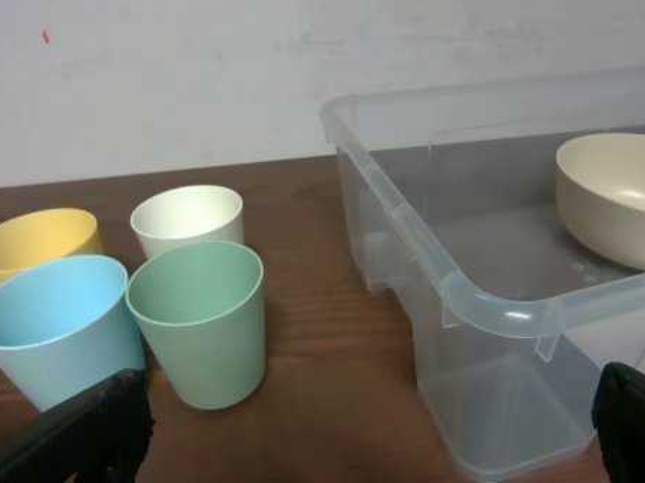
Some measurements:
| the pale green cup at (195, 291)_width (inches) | 2.6 |
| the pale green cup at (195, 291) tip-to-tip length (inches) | 4.0 |
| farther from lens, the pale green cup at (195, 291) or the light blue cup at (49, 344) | pale green cup |
